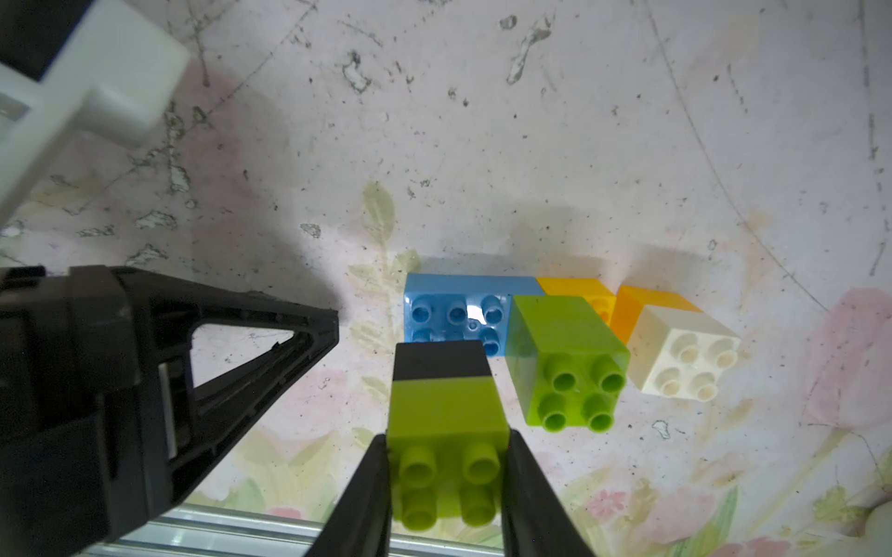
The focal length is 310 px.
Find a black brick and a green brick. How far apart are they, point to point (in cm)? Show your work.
Black brick: at (440, 358), depth ≈ 10.7 cm
Green brick: at (447, 409), depth ≈ 8.8 cm
Gap across the image ≈ 0.9 cm
Depth gap = 10.7 - 8.8 = 1.9 cm
Total distance = √(gap across the image² + depth gap²) = √(0.9² + 1.9²) = 2.1 cm
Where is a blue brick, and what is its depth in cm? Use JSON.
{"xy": [454, 309], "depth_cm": 13.9}
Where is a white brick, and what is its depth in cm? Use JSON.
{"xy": [681, 346], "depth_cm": 12.6}
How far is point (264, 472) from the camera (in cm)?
20.3
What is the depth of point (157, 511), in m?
0.09
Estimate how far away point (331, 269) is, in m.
0.15
